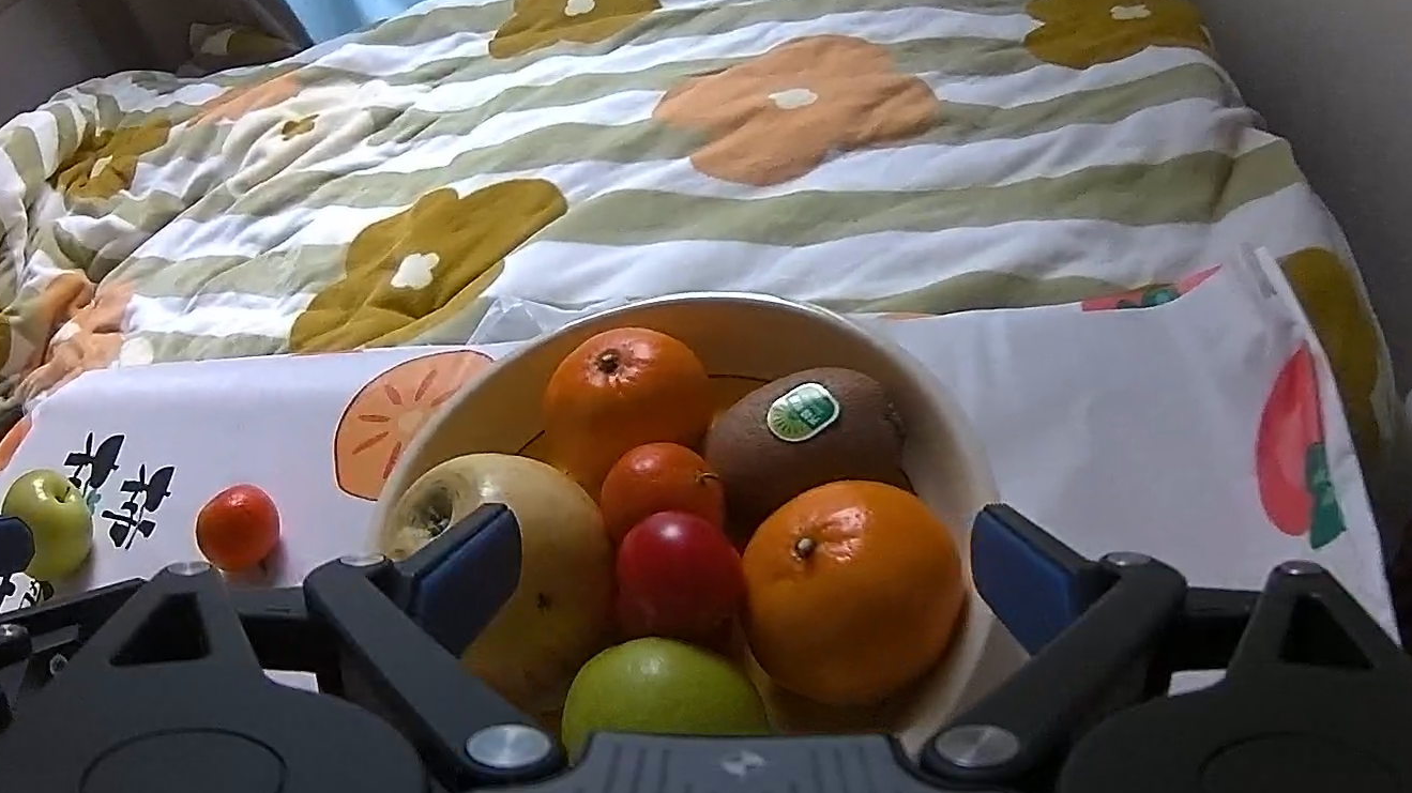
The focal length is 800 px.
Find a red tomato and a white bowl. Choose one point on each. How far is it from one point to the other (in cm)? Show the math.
Red tomato: pixel (661, 477), depth: about 22.3 cm
White bowl: pixel (749, 341), depth: about 28.8 cm
Gap in the image plane: about 4.5 cm
Depth gap = 28.8 - 22.3 = 6.5 cm
Straight-line distance = sqrt(gap in the image plane^2 + depth gap^2) = sqrt(4.5^2 + 6.5^2) = 7.9 cm
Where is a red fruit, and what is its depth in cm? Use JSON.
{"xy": [678, 568], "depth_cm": 19.5}
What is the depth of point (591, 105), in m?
0.87
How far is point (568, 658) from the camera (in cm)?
20.3
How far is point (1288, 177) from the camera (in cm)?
54.2
